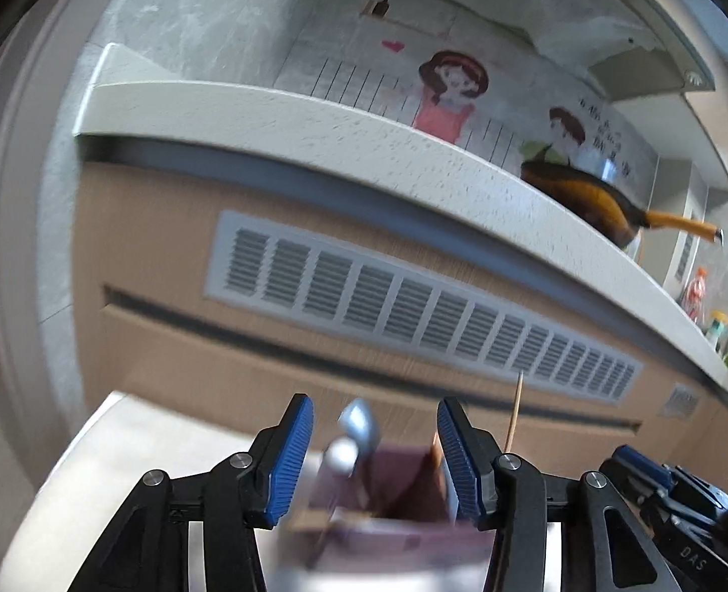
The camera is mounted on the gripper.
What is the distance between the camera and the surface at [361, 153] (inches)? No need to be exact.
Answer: Approximately 8 inches.
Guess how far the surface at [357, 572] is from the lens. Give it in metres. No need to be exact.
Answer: Approximately 0.17 metres.
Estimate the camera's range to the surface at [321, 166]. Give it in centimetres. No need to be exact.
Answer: Approximately 21 centimetres.
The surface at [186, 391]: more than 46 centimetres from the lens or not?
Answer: Nope.
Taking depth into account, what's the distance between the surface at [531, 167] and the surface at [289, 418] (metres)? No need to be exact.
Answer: Approximately 0.66 metres.
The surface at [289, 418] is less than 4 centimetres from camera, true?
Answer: Nope.
